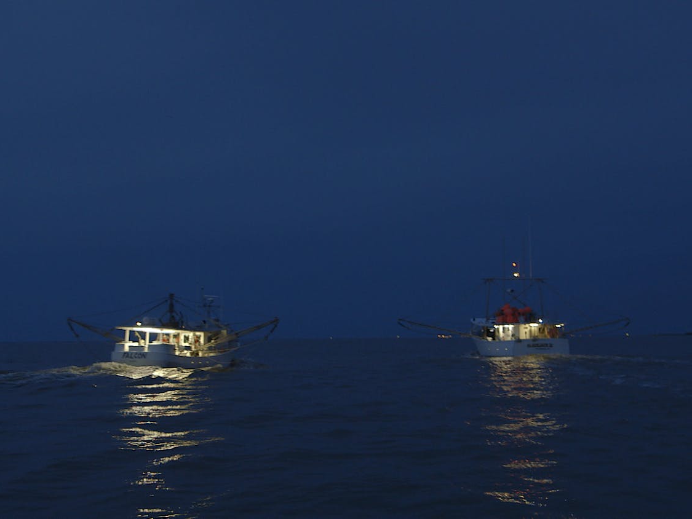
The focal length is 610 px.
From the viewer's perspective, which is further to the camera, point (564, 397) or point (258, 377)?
point (258, 377)

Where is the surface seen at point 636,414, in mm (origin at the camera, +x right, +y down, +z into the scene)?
(13091, 7022, 27004)

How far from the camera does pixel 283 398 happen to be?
3735 centimetres

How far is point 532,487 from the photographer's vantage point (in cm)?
1476

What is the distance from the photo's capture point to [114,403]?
3417 centimetres

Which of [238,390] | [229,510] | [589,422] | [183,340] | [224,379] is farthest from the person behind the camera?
[183,340]

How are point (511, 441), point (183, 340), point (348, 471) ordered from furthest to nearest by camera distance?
point (183, 340), point (511, 441), point (348, 471)

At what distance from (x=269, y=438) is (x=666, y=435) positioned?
1443 centimetres

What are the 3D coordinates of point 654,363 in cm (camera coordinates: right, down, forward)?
(3616, 1228, 7023)

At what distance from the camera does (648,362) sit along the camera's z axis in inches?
2873

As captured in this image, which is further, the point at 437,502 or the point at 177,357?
the point at 177,357

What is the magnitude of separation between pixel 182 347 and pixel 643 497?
55644mm

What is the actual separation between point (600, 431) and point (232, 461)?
540 inches

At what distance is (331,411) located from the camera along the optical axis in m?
30.4

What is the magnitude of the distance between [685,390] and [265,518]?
34142mm

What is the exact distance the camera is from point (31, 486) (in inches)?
616

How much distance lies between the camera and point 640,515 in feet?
41.4

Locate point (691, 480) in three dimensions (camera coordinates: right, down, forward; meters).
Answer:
(8.79, 5.65, 15.23)

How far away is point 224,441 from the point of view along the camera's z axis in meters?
21.5

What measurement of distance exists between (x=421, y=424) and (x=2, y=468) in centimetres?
1490

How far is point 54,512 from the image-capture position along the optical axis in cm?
1337

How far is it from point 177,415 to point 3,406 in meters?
12.0

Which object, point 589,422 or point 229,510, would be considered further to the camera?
point 589,422
